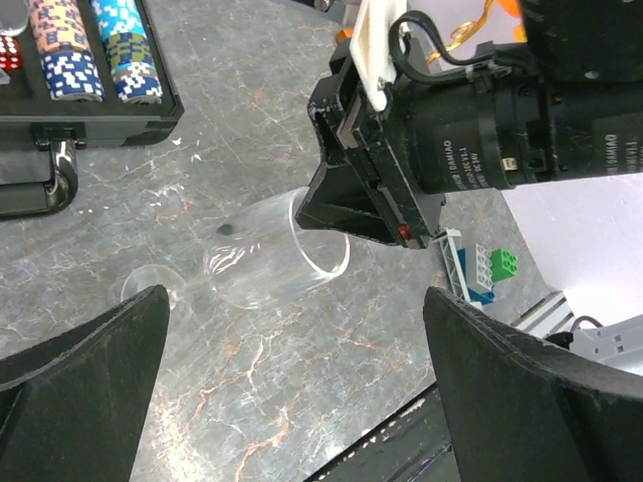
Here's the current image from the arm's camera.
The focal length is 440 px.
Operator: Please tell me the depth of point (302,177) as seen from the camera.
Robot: roughly 52.6 centimetres
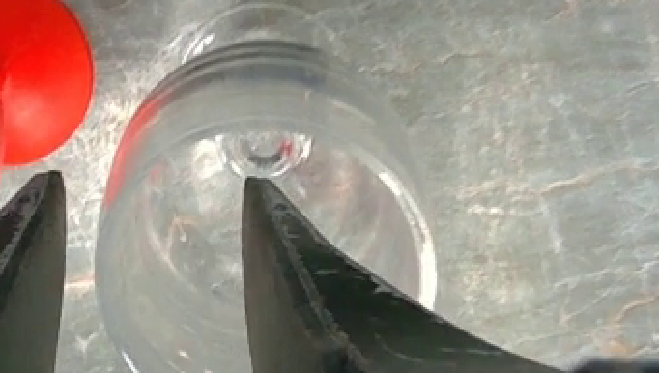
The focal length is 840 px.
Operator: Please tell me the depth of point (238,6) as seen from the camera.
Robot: roughly 30.5 centimetres
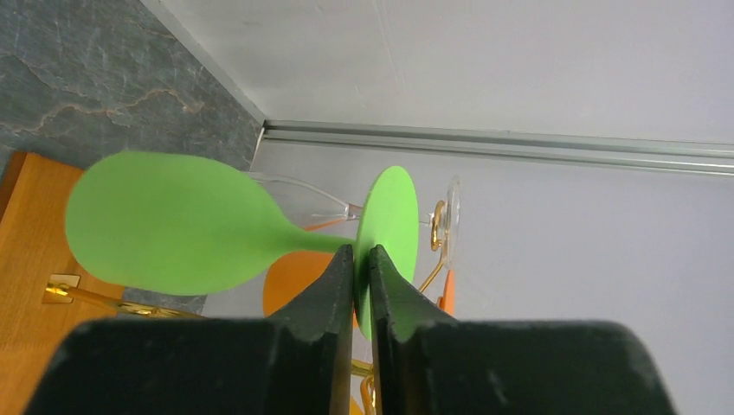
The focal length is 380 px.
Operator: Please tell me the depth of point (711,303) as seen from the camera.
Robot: roughly 40.9 centimetres
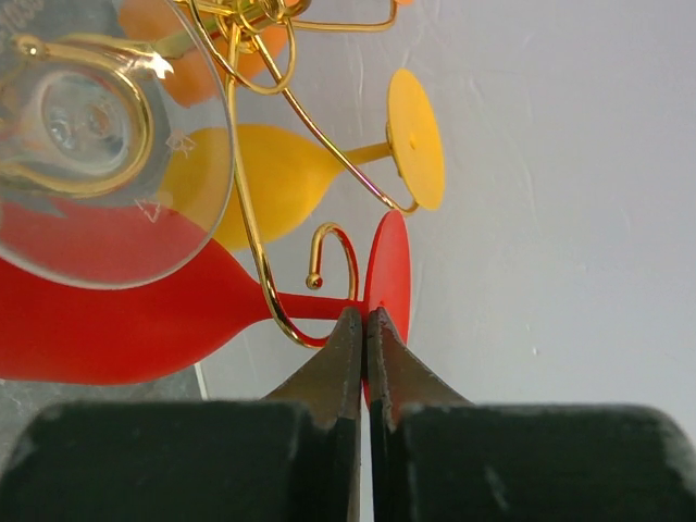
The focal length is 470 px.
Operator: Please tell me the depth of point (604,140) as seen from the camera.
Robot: roughly 34.1 centimetres
